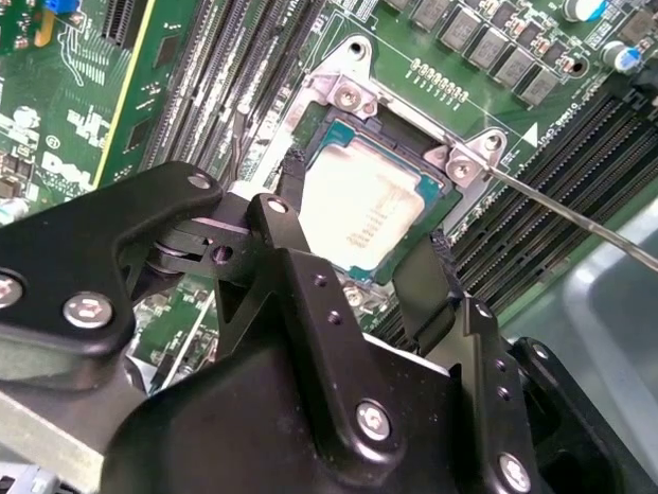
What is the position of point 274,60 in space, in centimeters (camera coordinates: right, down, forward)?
(-1.7, -6.0, 13.5)

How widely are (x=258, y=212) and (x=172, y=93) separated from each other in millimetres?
66

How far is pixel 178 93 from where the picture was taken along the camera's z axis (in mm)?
141

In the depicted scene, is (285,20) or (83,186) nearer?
(285,20)

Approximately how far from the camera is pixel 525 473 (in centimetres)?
7.0

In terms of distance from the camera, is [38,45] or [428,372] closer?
[428,372]

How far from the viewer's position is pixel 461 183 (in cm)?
14.9

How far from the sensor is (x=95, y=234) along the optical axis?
7.3cm

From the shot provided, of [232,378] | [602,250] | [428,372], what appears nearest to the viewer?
[232,378]

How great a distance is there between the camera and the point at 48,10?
4.94 inches

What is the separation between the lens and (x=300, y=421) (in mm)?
63

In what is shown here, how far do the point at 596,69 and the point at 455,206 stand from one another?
0.199 ft

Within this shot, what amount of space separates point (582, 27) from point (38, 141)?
7.58 inches

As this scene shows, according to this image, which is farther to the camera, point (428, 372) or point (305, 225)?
point (305, 225)

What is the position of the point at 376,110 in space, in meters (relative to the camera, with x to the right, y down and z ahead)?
(0.016, -0.046, 0.141)

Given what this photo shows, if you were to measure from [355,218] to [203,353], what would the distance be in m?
0.114

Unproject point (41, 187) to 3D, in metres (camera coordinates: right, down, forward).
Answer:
(-0.118, -0.025, 0.171)

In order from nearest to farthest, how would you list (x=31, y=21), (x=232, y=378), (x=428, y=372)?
(x=232, y=378)
(x=428, y=372)
(x=31, y=21)

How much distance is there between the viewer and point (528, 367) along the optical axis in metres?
0.109

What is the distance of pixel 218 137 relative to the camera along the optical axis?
150 mm

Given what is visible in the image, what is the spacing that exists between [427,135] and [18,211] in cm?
17.1

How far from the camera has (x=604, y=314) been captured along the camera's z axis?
0.153m

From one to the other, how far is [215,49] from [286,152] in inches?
1.59
